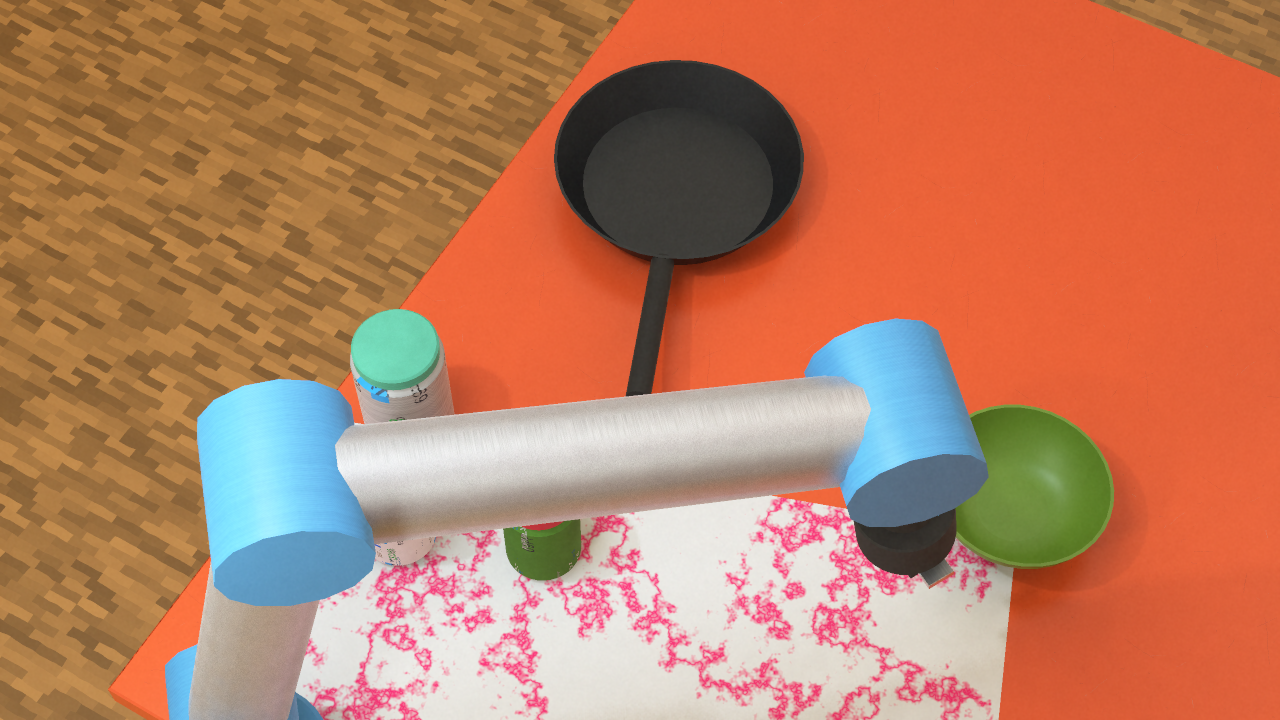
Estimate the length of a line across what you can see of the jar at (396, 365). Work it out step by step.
Physical size ≈ 7.8 cm
Opposite edges: (352, 372), (445, 358)
Size in pixels = √((445 − 352)² + (372 − 358)²) = 94 px
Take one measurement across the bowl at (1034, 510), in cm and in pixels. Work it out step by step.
Physical size ≈ 14.2 cm
Opposite edges: (1026, 568), (1048, 411)
Size in pixels = √((1048 − 1026)² + (568 − 411)²) = 159 px
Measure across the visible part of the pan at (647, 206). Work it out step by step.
Physical size ≈ 19.5 cm
Opposite edges: (556, 139), (717, 258)
Size in pixels = √((717 − 556)² + (258 − 139)²) = 200 px
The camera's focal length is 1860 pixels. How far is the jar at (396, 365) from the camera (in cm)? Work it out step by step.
Distance = focal length × physical size / size in pixels = 1860 × 7.8 / 94 = 154.3 cm
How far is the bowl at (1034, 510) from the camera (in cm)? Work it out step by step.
Distance = focal length × physical size / size in pixels = 1860 × 14.2 / 159 = 166.1 cm
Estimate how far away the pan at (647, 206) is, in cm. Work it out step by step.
Distance = focal length × physical size / size in pixels = 1860 × 19.5 / 200 = 181.3 cm
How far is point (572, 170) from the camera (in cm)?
180.5
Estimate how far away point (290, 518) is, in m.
1.08
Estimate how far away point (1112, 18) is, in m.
1.94
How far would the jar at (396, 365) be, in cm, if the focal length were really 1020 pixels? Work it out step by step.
Distance = focal length × physical size / size in pixels = 1020 × 7.8 / 94 = 84.6 cm
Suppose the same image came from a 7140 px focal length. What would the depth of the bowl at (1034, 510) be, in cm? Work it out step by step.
Distance = focal length × physical size / size in pixels = 7140 × 14.2 / 159 = 637.7 cm
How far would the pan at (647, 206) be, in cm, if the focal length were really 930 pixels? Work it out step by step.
Distance = focal length × physical size / size in pixels = 930 × 19.5 / 200 = 90.7 cm
